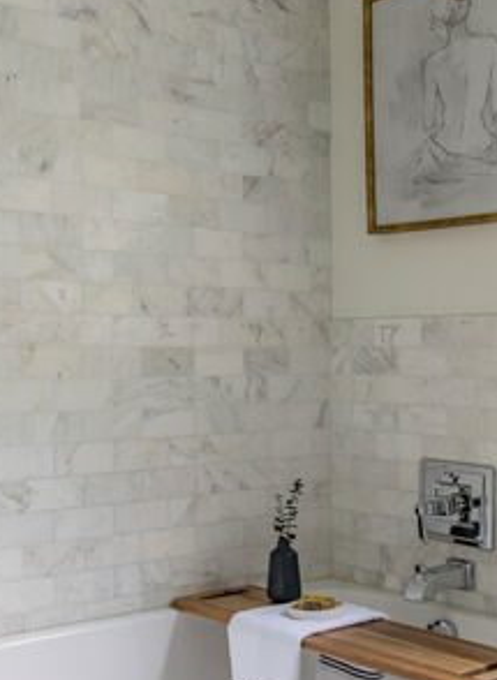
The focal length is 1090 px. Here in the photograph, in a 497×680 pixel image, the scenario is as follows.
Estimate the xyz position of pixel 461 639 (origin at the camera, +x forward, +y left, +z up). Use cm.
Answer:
(294, -57, -81)

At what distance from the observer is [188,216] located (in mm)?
3259

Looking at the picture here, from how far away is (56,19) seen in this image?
2966 millimetres

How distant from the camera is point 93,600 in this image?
301 centimetres

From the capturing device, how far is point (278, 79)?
3.52 m

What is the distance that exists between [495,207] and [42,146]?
127 cm

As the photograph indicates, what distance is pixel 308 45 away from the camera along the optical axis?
11.9 ft

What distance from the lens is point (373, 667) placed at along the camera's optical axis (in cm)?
266

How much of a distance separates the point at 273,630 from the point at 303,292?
1.18 metres

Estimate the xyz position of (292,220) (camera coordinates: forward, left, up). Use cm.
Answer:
(355, -14, 38)

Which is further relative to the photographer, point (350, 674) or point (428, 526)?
point (428, 526)

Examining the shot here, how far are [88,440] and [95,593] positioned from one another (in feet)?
1.42

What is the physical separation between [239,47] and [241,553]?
1565mm

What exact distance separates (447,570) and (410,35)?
62.8 inches

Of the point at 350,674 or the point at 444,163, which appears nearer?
the point at 350,674

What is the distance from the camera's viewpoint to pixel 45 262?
2.92 metres

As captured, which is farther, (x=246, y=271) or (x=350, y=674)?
(x=246, y=271)

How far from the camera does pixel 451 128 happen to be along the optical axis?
3.23 meters

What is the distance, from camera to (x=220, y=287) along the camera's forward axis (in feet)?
11.0

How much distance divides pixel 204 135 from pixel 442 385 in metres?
1.03

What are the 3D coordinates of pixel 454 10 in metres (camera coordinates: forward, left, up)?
(3.22, -0.59, 0.94)
